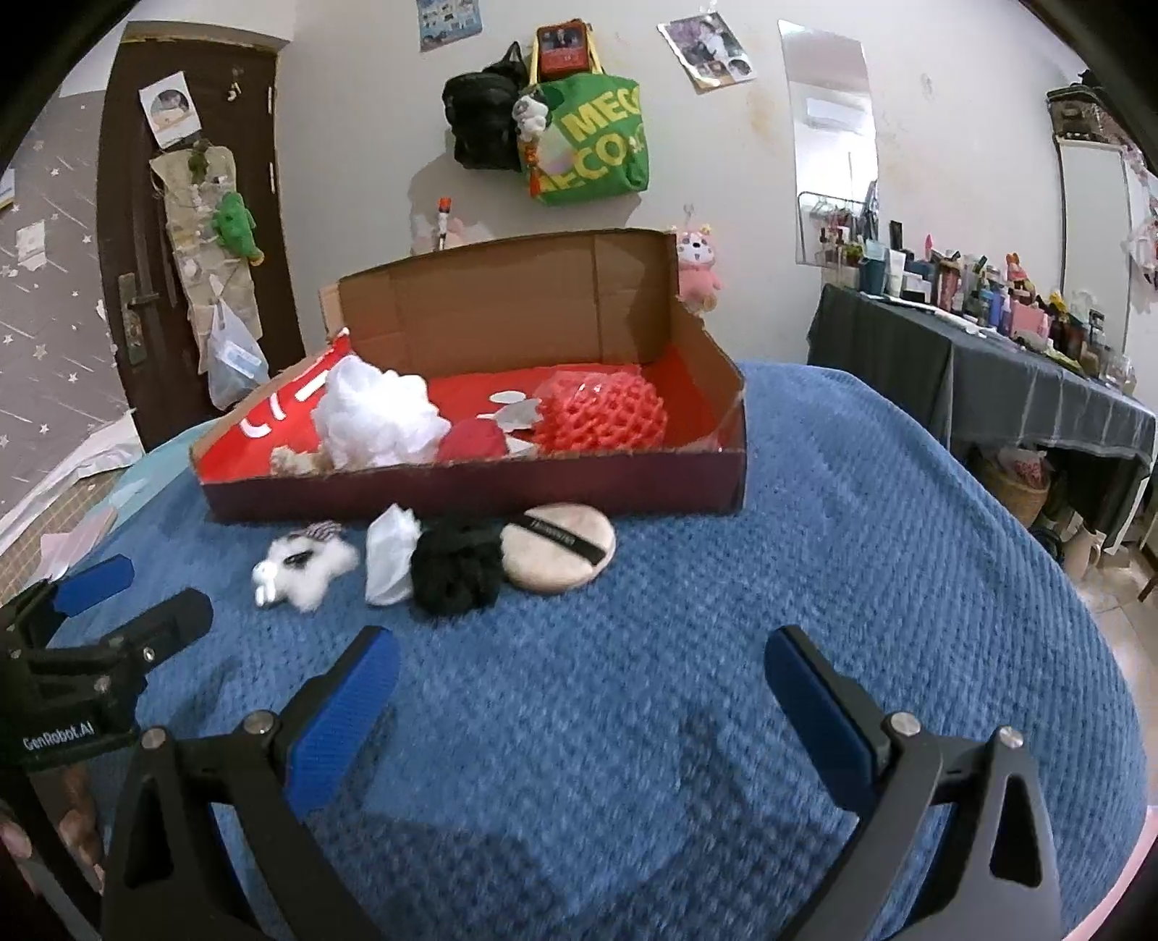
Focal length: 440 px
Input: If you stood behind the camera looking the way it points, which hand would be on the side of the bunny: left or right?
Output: Left
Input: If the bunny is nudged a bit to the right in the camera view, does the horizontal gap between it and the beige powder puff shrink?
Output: Yes
